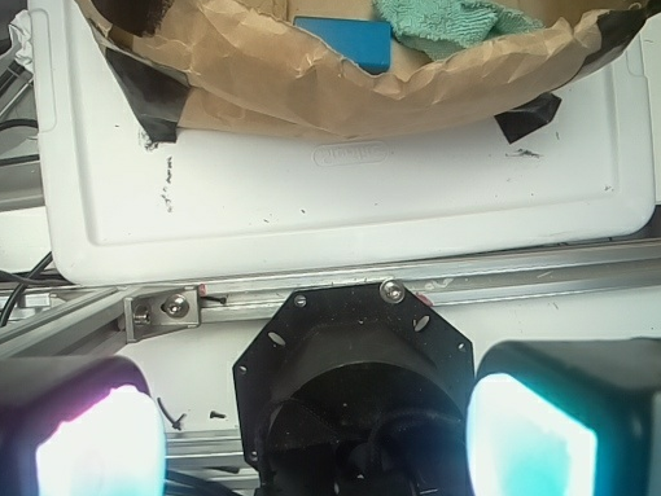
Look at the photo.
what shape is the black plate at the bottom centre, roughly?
Roughly octagonal
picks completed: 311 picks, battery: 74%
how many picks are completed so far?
311 picks have been completed.
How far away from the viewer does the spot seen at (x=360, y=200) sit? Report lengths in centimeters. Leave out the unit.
28.5
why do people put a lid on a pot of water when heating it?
The lid traps heat, so the water boils sooner.
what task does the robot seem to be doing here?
Possibly picking items from a bag
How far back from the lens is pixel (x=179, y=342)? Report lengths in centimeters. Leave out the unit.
28.2
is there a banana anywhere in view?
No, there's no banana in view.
